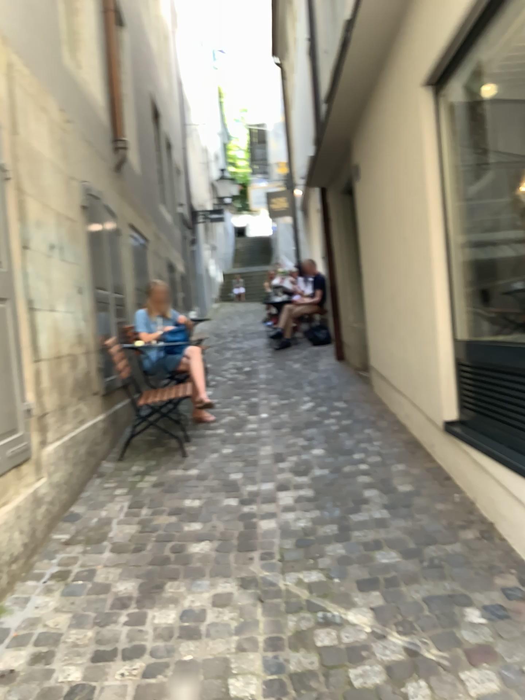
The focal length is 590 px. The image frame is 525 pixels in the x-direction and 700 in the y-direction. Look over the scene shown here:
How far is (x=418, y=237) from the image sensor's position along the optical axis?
3555mm

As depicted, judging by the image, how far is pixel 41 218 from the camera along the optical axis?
129 inches

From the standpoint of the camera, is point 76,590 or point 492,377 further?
point 492,377

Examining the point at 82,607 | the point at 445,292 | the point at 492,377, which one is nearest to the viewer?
the point at 82,607

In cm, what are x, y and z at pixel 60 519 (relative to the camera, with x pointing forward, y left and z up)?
(315, 109, -92)

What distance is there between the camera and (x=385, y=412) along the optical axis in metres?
4.82

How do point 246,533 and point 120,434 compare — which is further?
point 120,434

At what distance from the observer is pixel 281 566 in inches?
101

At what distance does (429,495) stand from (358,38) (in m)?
2.86

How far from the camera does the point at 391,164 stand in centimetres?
398

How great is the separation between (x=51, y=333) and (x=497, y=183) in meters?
2.68

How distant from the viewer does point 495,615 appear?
2072 millimetres

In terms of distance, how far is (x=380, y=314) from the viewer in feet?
15.9

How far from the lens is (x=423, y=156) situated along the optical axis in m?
3.33

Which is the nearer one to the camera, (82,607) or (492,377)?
(82,607)

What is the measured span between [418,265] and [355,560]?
1.88 m

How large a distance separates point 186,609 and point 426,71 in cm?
278

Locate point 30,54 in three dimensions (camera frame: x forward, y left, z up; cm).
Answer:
(337, 134, 168)

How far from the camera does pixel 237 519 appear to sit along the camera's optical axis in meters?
3.08

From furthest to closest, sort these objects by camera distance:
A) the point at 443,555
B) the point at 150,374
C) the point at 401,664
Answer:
the point at 150,374, the point at 443,555, the point at 401,664

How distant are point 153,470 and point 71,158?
7.21ft

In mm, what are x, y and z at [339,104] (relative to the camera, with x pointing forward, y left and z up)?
(4844, -622, 2012)

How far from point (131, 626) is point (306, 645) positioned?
0.66 metres
